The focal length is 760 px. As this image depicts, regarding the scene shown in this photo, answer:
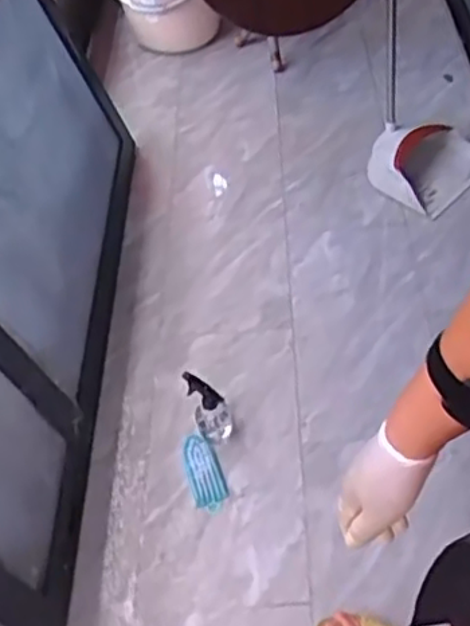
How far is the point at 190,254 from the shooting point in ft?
5.736

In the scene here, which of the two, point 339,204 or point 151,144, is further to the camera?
point 151,144

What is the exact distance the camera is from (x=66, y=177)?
1626 millimetres

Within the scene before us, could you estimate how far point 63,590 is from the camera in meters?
1.278

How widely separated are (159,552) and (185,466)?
0.523ft

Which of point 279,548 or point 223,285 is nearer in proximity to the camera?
point 279,548

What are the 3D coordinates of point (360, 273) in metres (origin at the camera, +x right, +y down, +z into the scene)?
(0.281, -0.089, 1.678)

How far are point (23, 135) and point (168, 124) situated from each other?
66.4 centimetres

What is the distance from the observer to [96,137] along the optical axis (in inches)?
69.78

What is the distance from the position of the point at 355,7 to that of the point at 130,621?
1.872 meters

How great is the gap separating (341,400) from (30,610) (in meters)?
0.628

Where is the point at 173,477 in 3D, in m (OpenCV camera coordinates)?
(-0.109, 0.299, 1.417)

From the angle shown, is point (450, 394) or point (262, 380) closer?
point (450, 394)

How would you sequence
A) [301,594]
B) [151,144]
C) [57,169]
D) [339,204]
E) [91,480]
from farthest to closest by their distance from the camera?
1. [151,144]
2. [339,204]
3. [57,169]
4. [91,480]
5. [301,594]

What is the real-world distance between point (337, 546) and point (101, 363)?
1.930 ft

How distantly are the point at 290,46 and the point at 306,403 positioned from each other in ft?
4.025

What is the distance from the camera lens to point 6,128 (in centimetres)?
145.7

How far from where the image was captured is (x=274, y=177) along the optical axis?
1.891m

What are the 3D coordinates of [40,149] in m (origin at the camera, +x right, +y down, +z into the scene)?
(-0.390, -0.331, 1.557)

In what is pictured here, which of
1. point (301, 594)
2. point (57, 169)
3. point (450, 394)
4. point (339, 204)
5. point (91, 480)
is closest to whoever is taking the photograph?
point (450, 394)

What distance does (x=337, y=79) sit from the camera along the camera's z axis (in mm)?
2090

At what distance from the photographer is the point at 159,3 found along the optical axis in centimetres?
214.3

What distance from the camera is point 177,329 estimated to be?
161.8 centimetres
